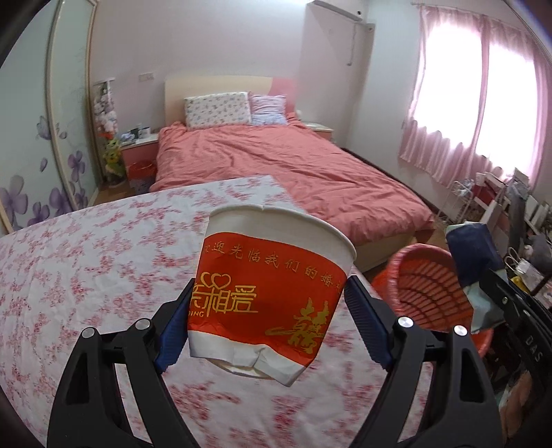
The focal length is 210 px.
Prompt: Compute the depth of point (155, 342) in camera coordinates.
Response: Looks like 6.3 centimetres.

Prompt: What's the depth to point (138, 141)?
Response: Depth: 161.1 centimetres.

Prompt: camera to point (118, 229) longer than camera to point (417, 78)? (Y/N)
Response: N

Prompt: Which is nearest the camera out of point (158, 265) and point (183, 99)?
Response: Point (158, 265) is nearer the lens.

